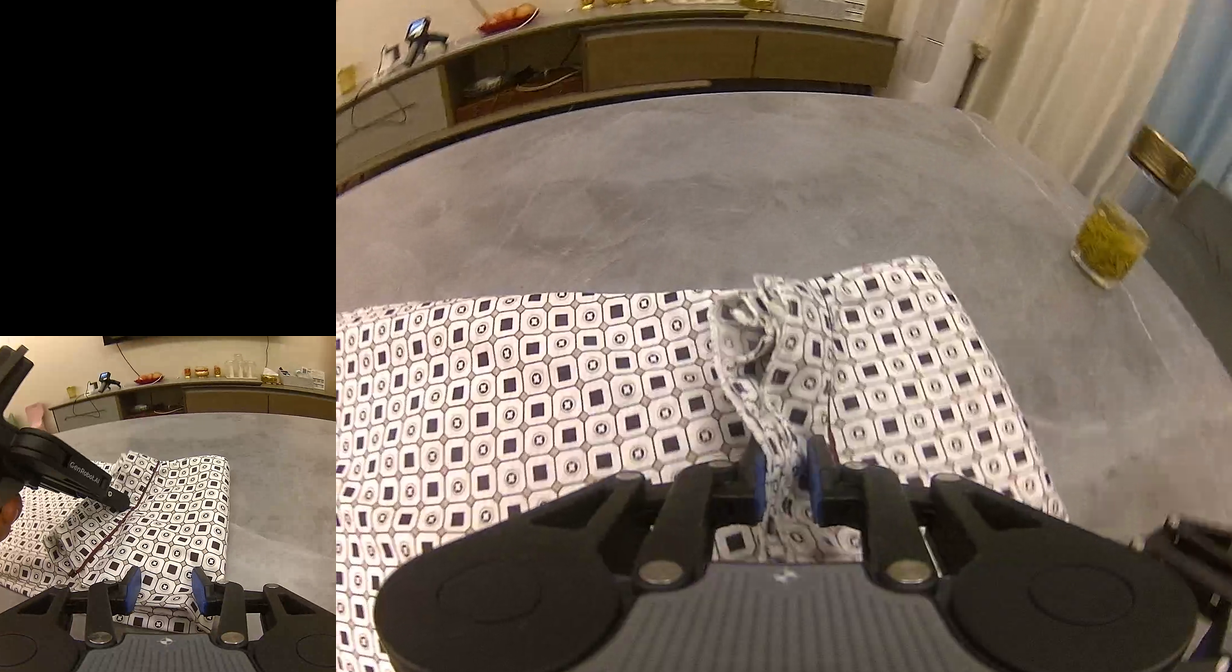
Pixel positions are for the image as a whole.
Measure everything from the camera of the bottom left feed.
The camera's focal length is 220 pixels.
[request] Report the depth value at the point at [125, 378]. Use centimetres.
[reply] Roughly 188.8 centimetres.
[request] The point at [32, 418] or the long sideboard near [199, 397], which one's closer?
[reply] The long sideboard near [199, 397].
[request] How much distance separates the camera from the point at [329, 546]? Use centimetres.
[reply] Roughly 19.1 centimetres.
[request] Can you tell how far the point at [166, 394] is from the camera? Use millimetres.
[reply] Roughly 1791 millimetres.
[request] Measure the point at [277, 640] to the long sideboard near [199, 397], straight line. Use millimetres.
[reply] Roughly 1745 millimetres.
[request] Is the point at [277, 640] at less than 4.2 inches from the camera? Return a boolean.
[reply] True
